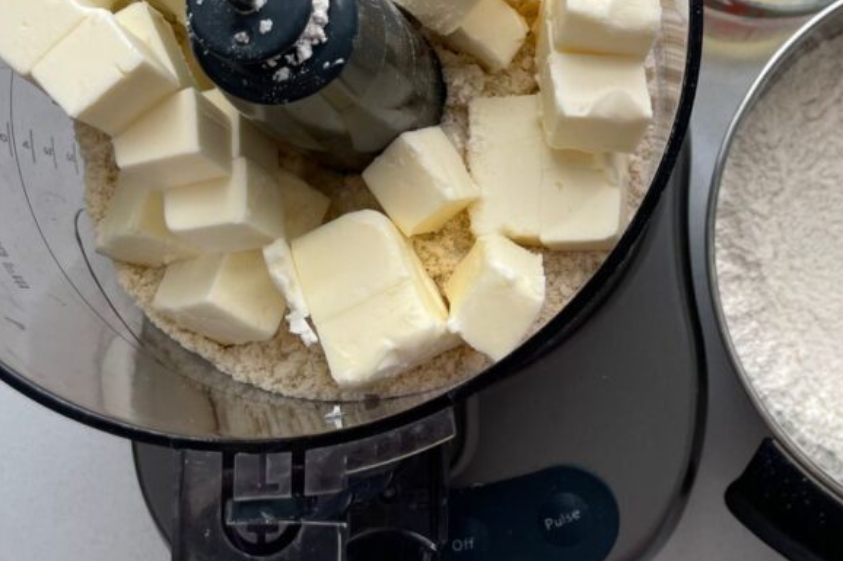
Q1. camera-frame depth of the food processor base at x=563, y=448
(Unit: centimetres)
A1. Around 56.9 centimetres.

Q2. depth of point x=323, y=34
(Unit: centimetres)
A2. Around 40.9 centimetres.

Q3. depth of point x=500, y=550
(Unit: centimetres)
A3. Around 56.9 centimetres.

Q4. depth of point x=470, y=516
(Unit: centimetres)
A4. Around 56.8 centimetres.

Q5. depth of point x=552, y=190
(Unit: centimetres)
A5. Around 47.2 centimetres.

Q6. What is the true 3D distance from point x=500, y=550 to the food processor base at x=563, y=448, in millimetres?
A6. Around 45 millimetres.

